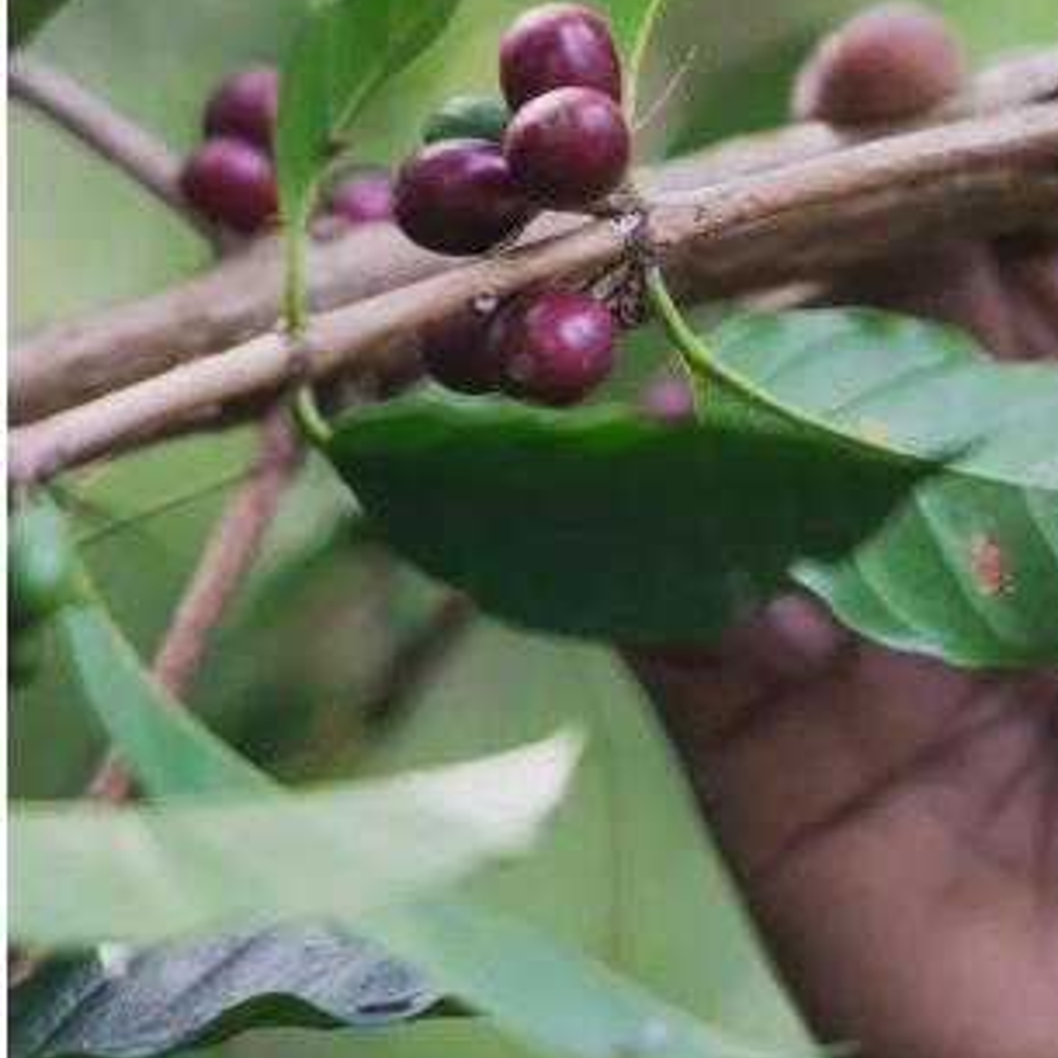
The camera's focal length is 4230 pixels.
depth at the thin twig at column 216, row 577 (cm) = 51.4
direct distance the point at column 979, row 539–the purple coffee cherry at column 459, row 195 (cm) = 7.1
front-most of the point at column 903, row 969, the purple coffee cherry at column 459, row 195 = purple coffee cherry at column 459, row 195
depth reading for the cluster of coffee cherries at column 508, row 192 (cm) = 42.2
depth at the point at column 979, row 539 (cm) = 45.5
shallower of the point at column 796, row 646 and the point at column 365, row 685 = point at column 796, row 646
